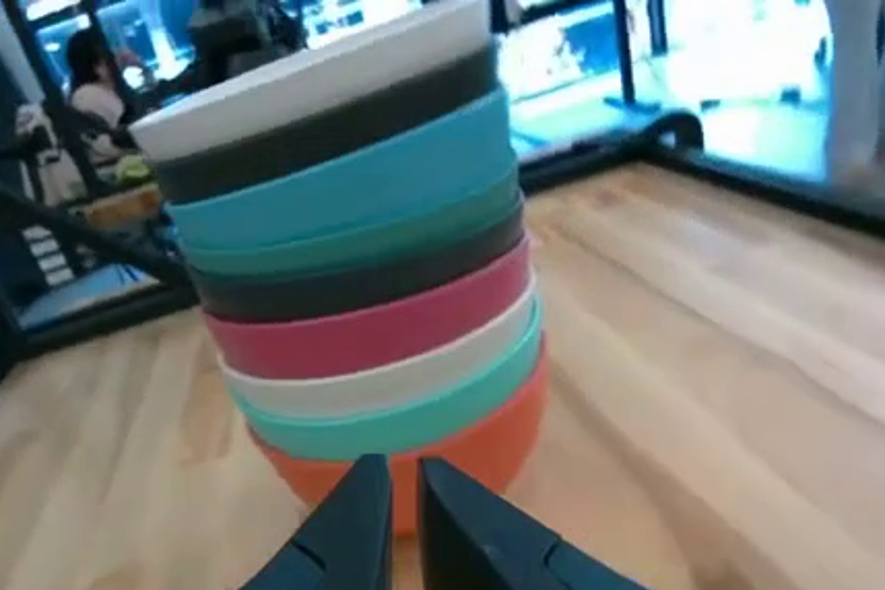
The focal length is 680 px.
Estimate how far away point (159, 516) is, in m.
0.40
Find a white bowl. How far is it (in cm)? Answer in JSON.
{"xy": [326, 75], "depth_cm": 20.3}
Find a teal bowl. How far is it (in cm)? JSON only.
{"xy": [423, 230], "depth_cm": 22.7}
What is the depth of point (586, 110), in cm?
426.1
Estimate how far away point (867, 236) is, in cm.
44.1
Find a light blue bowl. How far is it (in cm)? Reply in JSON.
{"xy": [432, 164], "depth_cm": 22.0}
